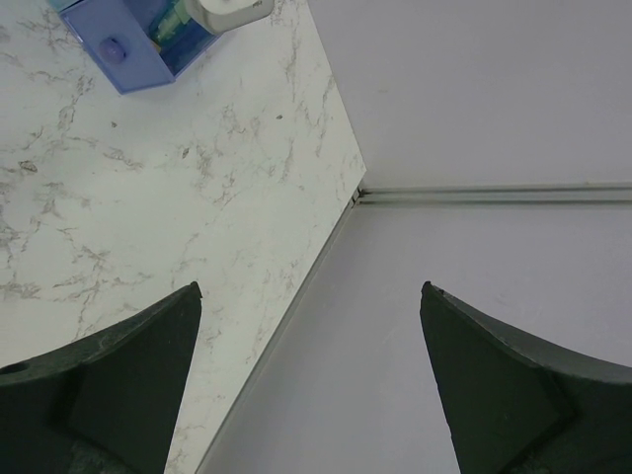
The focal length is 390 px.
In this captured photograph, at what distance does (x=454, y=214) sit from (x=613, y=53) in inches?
12.22

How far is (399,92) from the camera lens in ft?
2.07

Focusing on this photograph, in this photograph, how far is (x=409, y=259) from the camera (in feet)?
2.16

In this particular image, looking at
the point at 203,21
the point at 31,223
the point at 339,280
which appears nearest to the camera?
the point at 203,21

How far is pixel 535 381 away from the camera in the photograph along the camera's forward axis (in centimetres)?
7.0

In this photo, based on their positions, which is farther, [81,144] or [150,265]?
[150,265]

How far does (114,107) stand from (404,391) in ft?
1.53

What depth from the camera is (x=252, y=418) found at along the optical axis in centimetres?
54.6

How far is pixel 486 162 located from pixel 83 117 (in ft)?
1.92

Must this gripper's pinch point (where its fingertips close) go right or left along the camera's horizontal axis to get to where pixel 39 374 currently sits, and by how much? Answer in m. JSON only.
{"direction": "left", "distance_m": 0.047}

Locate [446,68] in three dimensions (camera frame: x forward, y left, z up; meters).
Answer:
(0.571, -0.198, 0.252)

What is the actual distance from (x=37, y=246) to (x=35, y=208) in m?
0.03

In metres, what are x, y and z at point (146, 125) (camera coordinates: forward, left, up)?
(0.379, 0.165, 0.110)

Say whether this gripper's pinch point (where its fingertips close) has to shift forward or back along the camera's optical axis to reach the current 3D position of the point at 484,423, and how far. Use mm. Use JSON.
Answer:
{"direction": "back", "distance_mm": 57}

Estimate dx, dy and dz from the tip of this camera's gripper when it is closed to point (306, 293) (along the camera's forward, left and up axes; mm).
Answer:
(535, 11, -78)

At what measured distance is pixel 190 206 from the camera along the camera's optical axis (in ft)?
1.40

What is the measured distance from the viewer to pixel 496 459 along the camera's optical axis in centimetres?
8.7

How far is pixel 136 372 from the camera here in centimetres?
9.5

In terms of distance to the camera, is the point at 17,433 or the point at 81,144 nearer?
the point at 17,433

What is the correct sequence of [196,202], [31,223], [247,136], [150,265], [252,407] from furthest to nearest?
[252,407] > [247,136] > [196,202] > [150,265] > [31,223]

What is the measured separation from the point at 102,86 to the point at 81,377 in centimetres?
34.7

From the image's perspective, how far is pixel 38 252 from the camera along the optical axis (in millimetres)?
307

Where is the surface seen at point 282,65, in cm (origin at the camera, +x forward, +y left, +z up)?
(54.8, 4.4, 24.6)

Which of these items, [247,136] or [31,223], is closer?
[31,223]

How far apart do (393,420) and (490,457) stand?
43.3 cm

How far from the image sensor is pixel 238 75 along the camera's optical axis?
47.8cm

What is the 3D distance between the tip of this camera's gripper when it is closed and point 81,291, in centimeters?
27.7
